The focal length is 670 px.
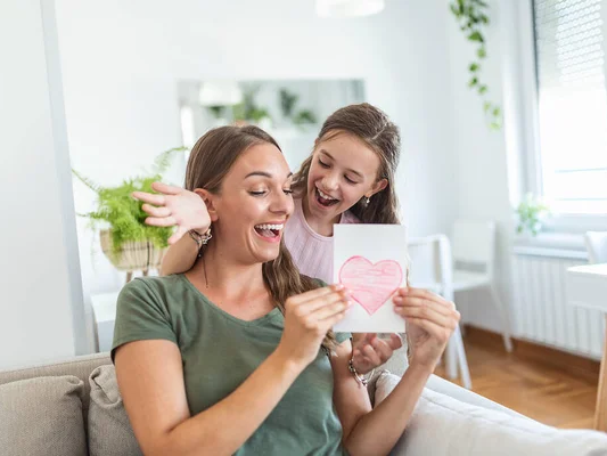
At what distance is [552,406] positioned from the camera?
3106 mm

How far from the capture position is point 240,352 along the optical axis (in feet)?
4.10

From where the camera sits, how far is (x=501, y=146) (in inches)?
159

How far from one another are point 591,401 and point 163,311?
2563 mm

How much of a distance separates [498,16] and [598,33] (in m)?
0.71

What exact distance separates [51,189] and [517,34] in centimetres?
318

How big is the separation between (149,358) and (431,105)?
3680mm

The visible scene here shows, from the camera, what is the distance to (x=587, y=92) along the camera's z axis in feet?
11.7

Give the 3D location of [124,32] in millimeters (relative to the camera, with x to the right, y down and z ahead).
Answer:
(-993, -1085, 3737)

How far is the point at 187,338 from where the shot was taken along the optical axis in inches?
49.3

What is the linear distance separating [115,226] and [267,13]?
2.27m

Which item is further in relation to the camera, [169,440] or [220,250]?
[220,250]

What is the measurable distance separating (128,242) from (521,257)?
2.46 m

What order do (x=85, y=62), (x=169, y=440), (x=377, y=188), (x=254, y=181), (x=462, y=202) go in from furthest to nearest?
(x=462, y=202), (x=85, y=62), (x=377, y=188), (x=254, y=181), (x=169, y=440)

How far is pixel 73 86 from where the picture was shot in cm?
363

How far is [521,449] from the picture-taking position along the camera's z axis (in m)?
1.11

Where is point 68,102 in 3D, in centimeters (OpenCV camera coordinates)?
(-126, -68, 362)

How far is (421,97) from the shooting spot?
447 cm

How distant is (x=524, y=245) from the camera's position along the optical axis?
3950 millimetres

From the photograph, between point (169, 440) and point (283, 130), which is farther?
point (283, 130)

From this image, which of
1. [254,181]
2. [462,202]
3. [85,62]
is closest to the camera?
[254,181]

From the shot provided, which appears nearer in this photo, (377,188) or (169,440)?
(169,440)

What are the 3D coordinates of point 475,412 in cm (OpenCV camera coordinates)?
(32, 35, 126)
